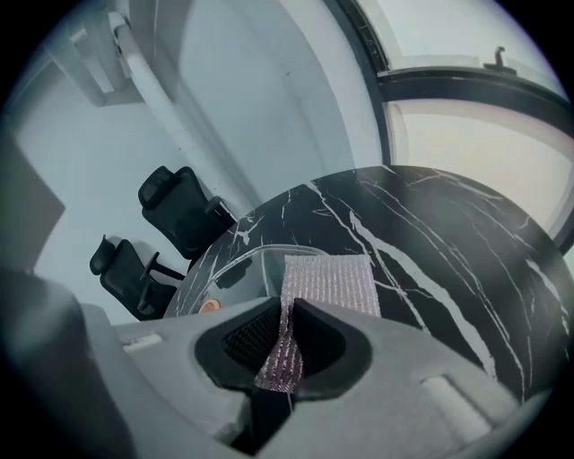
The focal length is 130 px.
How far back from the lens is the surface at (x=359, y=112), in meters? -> Depth: 0.269 meters.
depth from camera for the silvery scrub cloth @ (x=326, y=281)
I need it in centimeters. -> I'd estimate 11.6 centimeters.
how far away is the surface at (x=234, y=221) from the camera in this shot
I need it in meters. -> Somewhere near 0.828 meters.
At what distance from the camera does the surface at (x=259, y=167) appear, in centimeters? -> It's about 65.0 centimeters away.
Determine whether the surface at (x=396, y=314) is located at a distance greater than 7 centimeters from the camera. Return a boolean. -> true
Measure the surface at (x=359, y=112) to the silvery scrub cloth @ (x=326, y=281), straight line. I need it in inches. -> It's about 16.7 inches.
